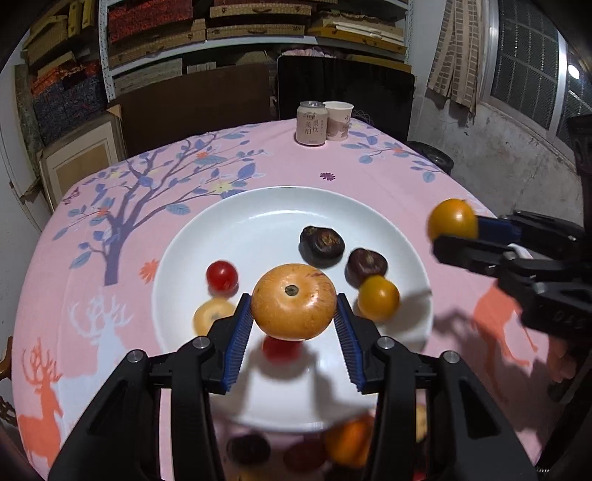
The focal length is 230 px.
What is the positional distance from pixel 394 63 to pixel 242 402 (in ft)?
5.749

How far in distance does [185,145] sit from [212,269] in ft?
1.332

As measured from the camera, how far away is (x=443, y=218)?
11.4 cm

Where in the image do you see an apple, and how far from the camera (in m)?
(293, 300), 0.104 m

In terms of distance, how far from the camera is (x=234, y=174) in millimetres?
367

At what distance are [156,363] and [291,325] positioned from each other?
0.062 m

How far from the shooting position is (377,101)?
3.941ft

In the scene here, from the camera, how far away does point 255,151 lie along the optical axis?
42.7 centimetres

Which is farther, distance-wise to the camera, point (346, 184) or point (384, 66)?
point (384, 66)

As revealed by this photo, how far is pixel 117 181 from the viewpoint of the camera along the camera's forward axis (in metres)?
0.364

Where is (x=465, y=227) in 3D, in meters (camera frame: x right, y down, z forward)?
(0.103, -0.010, 0.107)

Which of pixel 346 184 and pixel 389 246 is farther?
pixel 346 184

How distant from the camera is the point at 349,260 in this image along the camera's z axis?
0.720 feet

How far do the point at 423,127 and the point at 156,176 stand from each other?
68.32 inches

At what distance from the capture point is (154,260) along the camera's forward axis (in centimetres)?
23.7

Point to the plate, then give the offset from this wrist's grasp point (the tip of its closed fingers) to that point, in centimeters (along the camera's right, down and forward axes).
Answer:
(259, 218), offset (-3.9, -6.5, 14.0)

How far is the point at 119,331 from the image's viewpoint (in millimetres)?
172

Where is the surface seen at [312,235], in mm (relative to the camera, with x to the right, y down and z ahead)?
(20, -9, 230)

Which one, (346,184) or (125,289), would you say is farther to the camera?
(346,184)
